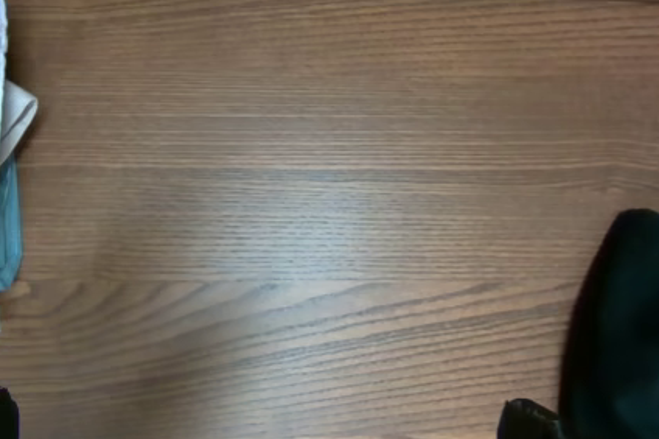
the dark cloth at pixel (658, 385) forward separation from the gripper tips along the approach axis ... 8.9 inches
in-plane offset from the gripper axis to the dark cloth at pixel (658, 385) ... right: 12.0 inches, down: 7.8 inches
